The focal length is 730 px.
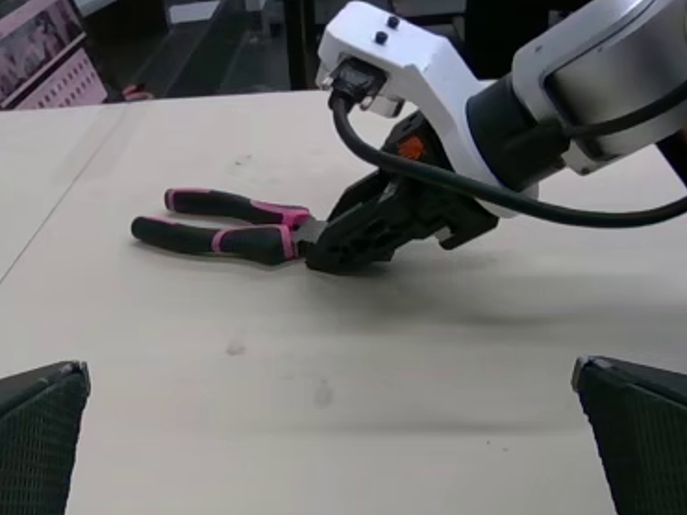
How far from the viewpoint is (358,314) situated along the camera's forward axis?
1.196ft

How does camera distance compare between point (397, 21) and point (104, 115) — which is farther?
point (104, 115)

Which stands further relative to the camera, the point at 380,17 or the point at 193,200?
the point at 193,200

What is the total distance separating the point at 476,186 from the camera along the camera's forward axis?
0.31 metres

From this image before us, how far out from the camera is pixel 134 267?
0.42 m

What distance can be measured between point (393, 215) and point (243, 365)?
0.10 metres

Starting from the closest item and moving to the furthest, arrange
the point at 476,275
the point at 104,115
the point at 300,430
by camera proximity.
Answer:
1. the point at 300,430
2. the point at 476,275
3. the point at 104,115

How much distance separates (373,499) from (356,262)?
14.6 centimetres

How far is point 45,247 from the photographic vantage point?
45.2 cm

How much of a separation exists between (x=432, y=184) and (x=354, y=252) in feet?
0.24

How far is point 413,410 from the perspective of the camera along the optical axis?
1.004ft

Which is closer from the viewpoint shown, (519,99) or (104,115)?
(519,99)

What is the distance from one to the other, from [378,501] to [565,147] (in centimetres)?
16.5

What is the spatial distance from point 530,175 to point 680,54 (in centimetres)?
7.1

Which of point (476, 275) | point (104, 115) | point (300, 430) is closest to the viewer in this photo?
point (300, 430)

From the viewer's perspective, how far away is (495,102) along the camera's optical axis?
322mm

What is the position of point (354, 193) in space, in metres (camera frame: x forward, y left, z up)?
(0.385, -0.005, 0.033)

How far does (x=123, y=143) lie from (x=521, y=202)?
375 mm

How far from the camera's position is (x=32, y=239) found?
0.46 m

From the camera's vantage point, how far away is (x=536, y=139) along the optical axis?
0.32 metres

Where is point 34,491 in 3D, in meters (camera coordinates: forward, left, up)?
(0.077, 0.035, -0.026)

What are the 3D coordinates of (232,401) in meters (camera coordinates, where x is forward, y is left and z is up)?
(0.319, 0.050, -0.064)

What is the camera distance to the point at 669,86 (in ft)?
0.96
